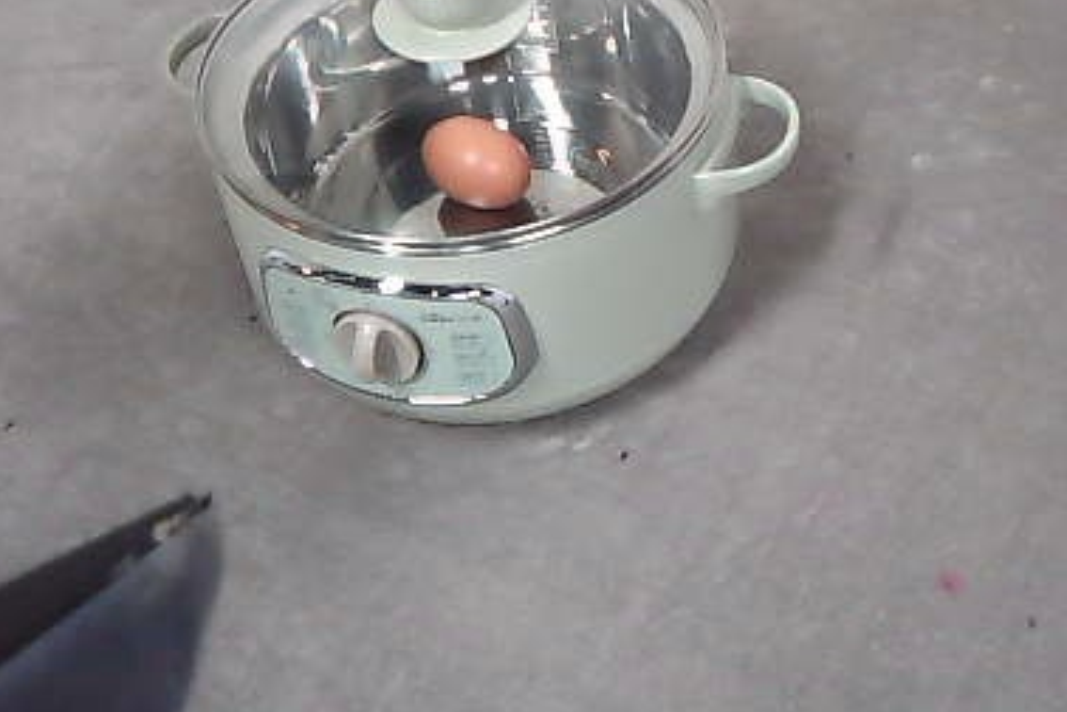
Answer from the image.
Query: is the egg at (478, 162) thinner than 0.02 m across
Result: no
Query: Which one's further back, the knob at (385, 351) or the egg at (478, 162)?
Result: I think the egg.
